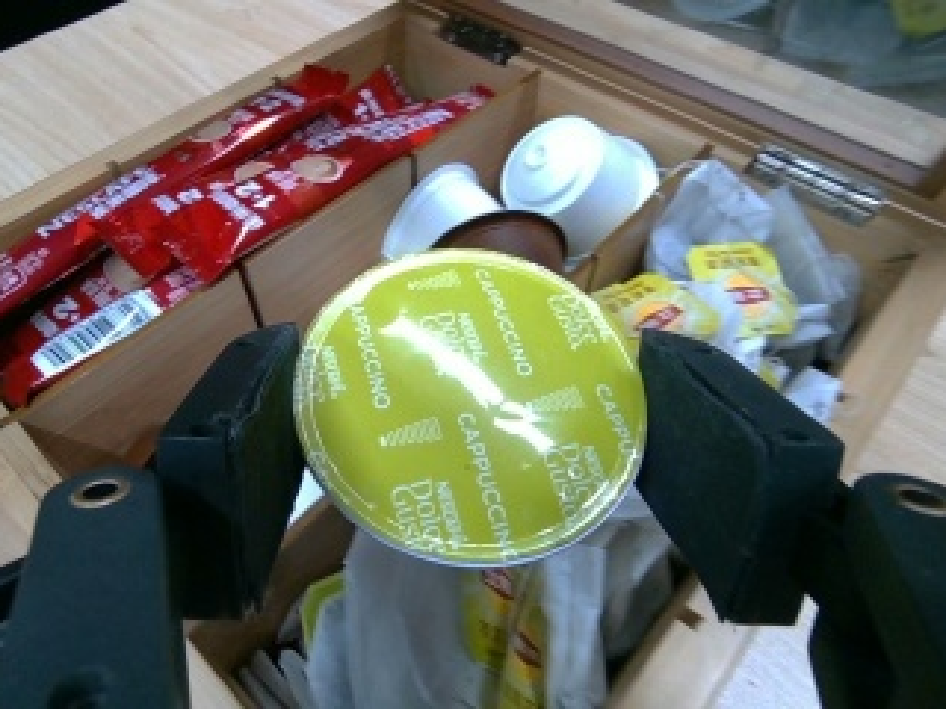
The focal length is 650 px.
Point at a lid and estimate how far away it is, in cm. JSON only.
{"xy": [471, 412], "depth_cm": 8.2}
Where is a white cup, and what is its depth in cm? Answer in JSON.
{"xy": [450, 199], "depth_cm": 21.5}
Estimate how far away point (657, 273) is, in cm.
20.0
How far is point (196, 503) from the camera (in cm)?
6.7
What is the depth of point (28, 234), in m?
0.20
